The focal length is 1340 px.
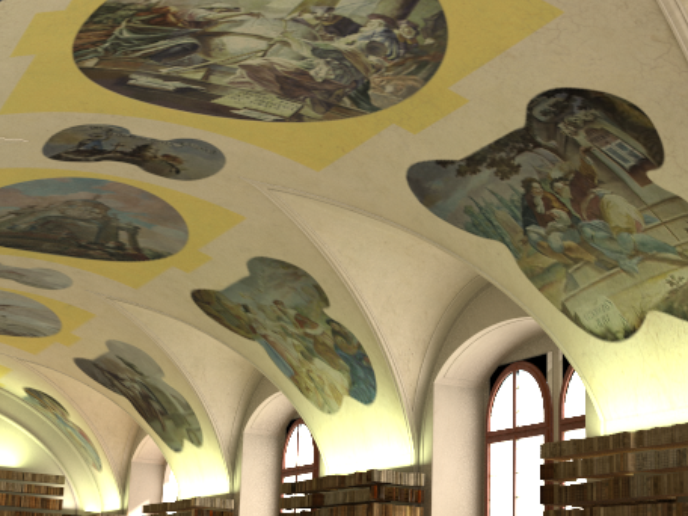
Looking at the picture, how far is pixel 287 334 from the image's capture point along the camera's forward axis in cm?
2265

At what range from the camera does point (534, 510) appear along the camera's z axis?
19732 millimetres

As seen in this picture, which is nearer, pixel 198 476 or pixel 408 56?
pixel 408 56

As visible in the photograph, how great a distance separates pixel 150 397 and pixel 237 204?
11.4 metres

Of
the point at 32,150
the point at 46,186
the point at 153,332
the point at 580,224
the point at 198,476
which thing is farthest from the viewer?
the point at 198,476

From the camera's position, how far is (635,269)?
1553 centimetres

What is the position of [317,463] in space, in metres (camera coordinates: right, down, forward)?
(-0.53, 4.07, 26.53)

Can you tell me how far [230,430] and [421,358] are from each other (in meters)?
8.05

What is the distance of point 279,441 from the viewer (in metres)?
28.3

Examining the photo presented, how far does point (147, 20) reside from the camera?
44.4 ft

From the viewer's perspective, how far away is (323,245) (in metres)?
19.4

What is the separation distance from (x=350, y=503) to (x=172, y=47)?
374 inches

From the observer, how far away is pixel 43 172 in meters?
18.5

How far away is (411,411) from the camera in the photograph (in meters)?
21.1

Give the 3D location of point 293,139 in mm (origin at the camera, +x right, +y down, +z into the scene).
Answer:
(-634, -1472, 16704)

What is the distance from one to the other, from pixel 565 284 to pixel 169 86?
17.5ft

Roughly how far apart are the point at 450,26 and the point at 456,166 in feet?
9.44

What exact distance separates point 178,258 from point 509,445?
19.9 feet

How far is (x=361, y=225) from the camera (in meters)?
19.0

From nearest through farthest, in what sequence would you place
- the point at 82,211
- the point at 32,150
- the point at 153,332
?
the point at 32,150 → the point at 82,211 → the point at 153,332

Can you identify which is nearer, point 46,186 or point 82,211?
point 46,186

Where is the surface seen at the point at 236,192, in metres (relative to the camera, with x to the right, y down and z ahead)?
(-1.51, -0.92, 18.74)

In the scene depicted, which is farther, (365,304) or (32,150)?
(365,304)
